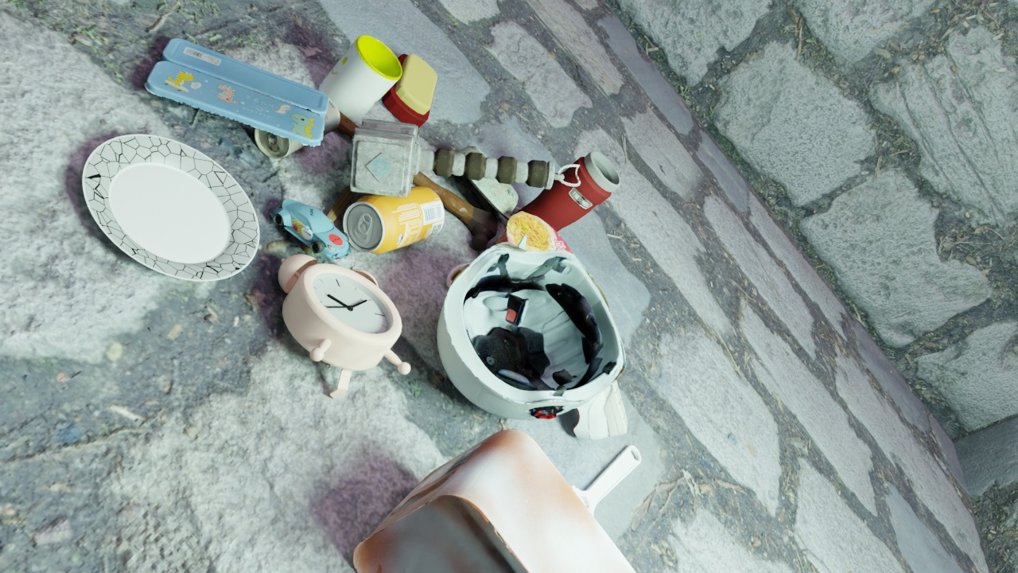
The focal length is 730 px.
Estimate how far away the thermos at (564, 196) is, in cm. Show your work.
Opposite edges: (524, 212), (604, 155)
True span across the line of sight ≈ 17.4 cm
Span in the image = √((604 - 524)² + (212 - 155)²) = 98 px
Distance from the camera = focal length · true span / span in the image = 730 · 17.4 / 98 = 129.6 cm
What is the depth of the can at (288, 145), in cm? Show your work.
Opposite edges: (256, 145), (341, 117)
True span across the line of sight ≈ 12.2 cm
Span in the image = √((341 - 256)² + (145 - 117)²) = 89 px
Distance from the camera = focal length · true span / span in the image = 730 · 12.2 / 89 = 100.1 cm
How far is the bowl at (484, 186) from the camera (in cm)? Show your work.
Opposite edges: (465, 147), (509, 216)
True span across the line of sight ≈ 13.9 cm
Span in the image = √((509 - 465)² + (216 - 147)²) = 82 px
Distance from the camera = focal length · true span / span in the image = 730 · 13.9 / 82 = 123.7 cm
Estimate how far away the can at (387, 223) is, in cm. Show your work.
Opposite edges: (342, 229), (444, 211)
True span across the line of sight ≈ 14.4 cm
Span in the image = √((444 - 342)² + (229 - 211)²) = 104 px
Distance from the camera = focal length · true span / span in the image = 730 · 14.4 / 104 = 101.1 cm
